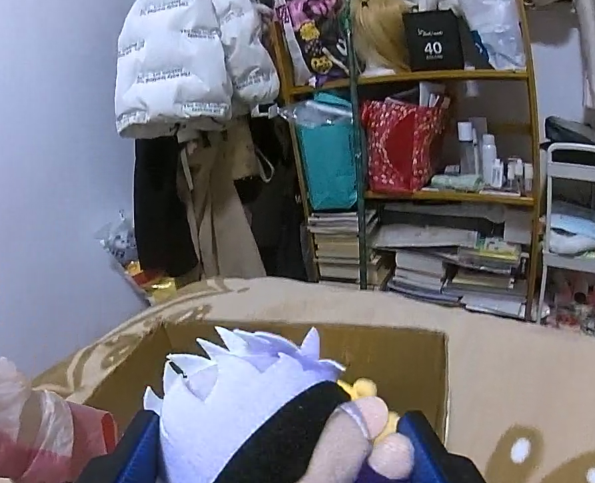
**quick q: the white-haired plush doll @ <275, 454> under 0.2 meters from the cam?**
Yep.

**Need depth of point <141, 380> from the camera. (Unit: m)**
Approx. 0.314 meters.

**Camera-wise, point <491, 274> or point <367, 299>, which is closer?**
Point <367, 299>.

**how about point <342, 173>, is it farther than 2 meters from the camera**
Nope.

**how far away is point <129, 35> from the camera in this shot
(Unit: m)**
Approx. 0.929 meters.

